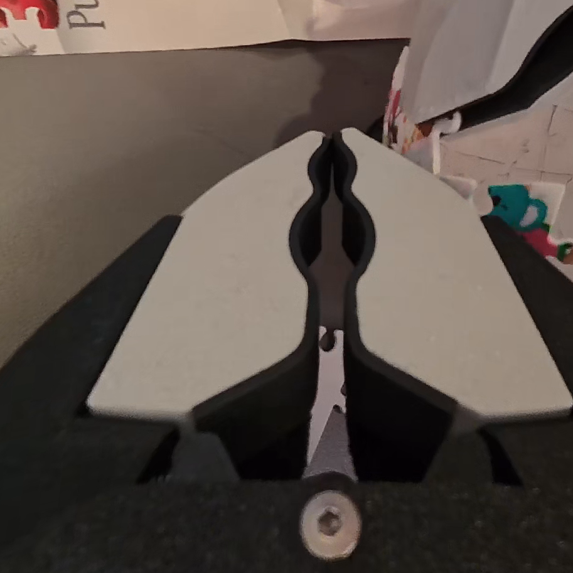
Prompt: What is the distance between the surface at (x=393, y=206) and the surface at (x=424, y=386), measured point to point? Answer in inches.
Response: about 1.5 in

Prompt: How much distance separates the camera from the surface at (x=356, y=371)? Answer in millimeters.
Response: about 75 mm

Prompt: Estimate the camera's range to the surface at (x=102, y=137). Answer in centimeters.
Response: about 14.4 cm

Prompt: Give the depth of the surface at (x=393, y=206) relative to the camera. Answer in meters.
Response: about 0.095 m

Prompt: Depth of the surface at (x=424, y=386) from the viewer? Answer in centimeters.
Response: about 6.9 cm

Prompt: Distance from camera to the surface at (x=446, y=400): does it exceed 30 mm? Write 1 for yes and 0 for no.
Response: 1

